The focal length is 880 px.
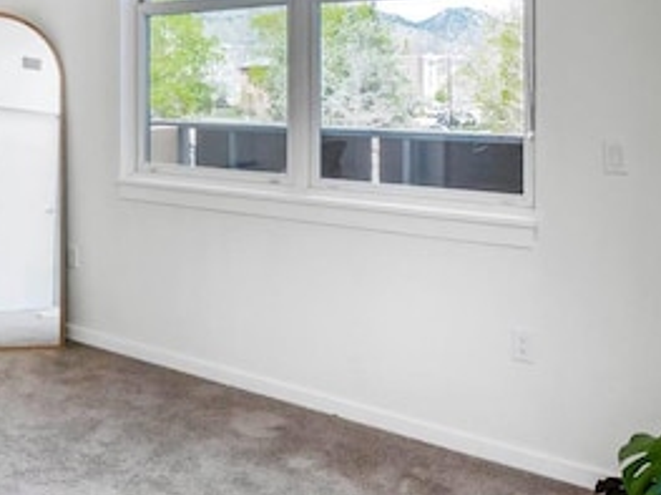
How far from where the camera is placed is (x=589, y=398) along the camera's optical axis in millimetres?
3050

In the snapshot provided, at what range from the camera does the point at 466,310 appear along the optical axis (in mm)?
3268

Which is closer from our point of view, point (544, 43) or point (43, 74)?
point (544, 43)

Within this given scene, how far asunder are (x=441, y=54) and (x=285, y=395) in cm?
153

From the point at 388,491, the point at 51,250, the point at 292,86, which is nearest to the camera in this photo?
the point at 388,491

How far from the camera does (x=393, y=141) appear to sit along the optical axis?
11.5 feet

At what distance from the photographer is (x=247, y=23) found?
12.7 ft

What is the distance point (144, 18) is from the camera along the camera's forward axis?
164 inches

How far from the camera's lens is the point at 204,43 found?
13.2ft

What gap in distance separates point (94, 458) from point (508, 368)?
1495 mm

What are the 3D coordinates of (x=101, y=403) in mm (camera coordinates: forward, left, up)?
(3609, 955, -648)

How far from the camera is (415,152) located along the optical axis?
3462mm

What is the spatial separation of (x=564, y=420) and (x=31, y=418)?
6.52ft

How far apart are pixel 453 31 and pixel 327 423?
5.17ft

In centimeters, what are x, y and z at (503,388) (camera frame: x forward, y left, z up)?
(322, -60, -49)

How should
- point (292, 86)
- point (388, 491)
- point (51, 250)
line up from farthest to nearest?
1. point (51, 250)
2. point (292, 86)
3. point (388, 491)

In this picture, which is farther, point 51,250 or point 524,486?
point 51,250

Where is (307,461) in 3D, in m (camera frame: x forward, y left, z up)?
(3.16, 0.09, -0.75)

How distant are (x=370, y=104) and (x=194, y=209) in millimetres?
964

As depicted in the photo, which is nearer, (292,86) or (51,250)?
(292,86)

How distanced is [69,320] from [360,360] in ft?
5.66

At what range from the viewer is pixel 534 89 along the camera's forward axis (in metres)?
3.12

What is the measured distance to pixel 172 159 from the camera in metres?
4.21
